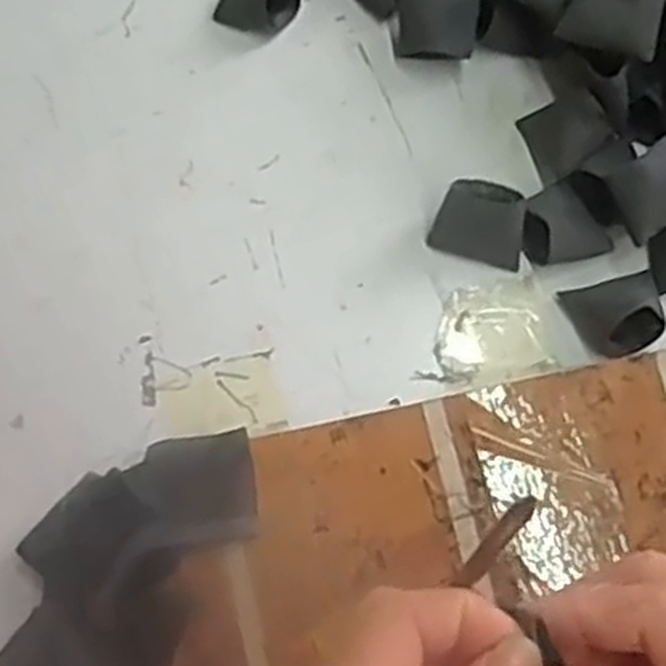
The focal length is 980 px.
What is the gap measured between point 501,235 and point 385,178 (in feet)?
0.22

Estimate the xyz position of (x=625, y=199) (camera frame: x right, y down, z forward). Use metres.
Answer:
(0.134, -0.061, 0.453)

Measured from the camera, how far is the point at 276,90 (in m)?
0.51

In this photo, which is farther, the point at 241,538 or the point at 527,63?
the point at 527,63

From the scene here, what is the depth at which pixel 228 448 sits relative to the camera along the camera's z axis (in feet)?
1.41

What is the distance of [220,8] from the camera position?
520 mm

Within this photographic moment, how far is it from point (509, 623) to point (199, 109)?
342mm

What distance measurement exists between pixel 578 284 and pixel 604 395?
59mm

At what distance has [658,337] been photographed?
45.9 cm

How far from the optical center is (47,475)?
44.0 cm

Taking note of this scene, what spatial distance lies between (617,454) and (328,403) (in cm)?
13.2

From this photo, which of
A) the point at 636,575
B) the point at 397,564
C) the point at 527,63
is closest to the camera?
the point at 636,575

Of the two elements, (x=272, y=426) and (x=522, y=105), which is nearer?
(x=272, y=426)

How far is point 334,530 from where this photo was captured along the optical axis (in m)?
0.42

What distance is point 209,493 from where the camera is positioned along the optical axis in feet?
1.39

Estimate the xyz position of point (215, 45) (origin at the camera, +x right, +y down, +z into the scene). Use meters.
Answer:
(-0.062, -0.151, 0.517)

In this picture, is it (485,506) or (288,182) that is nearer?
(485,506)

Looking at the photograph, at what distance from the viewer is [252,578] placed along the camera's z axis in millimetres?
413

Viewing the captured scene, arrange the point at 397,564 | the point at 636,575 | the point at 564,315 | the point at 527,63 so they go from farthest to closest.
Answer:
the point at 527,63 > the point at 564,315 > the point at 397,564 > the point at 636,575

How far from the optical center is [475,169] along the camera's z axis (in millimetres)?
495

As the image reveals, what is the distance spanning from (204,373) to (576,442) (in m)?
0.17

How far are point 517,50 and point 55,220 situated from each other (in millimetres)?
251

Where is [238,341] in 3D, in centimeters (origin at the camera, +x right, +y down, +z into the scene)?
(-4.5, 0.4, 46.4)
